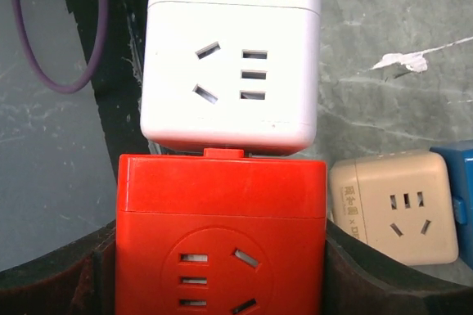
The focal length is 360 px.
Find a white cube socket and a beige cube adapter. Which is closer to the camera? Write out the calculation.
White cube socket: at (229, 89), depth: about 10.1 cm
Beige cube adapter: at (388, 187), depth: about 17.6 cm
Depths: 10.1 < 17.6
Closer: white cube socket
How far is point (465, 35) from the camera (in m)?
0.209
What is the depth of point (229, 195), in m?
0.096
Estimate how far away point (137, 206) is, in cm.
9.6
